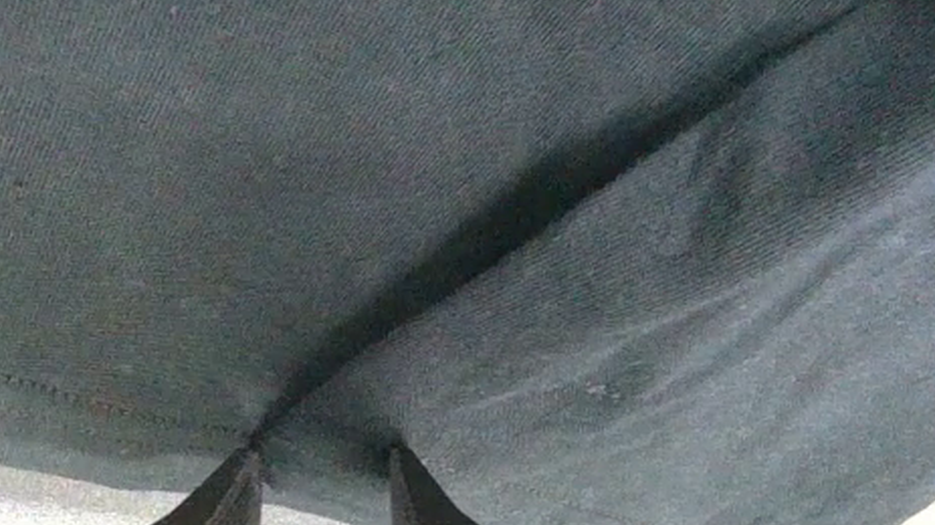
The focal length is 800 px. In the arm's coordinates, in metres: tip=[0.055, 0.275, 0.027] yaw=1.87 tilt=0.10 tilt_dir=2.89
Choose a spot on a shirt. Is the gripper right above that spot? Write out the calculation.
Shirt: pixel (309, 140)
Going straight down, the gripper lands at: (322, 445)
Offset right in the image ≈ 0.001 m
Offset up in the image ≈ 0.065 m
Image right, in the arm's axes = (cos(yaw), sin(yaw)) = (cos(1.87), sin(1.87)) = (-0.295, 0.956)
Image up, in the arm's axes = (-sin(yaw), cos(yaw)) = (-0.956, -0.295)
Move = offset right × image right + offset up × image up = 0.001 × (-0.295, 0.956) + 0.065 × (-0.956, -0.295) = (-0.062, -0.018) m
Goal = tip + move = (0.055, 0.275) + (-0.062, -0.018) = (-0.007, 0.257) m
Length of the move = √((-0.062)² + (-0.018)²) = 0.065 m
Lined up (within 0.02 m)? 0.065 ≥ 0.02, so no
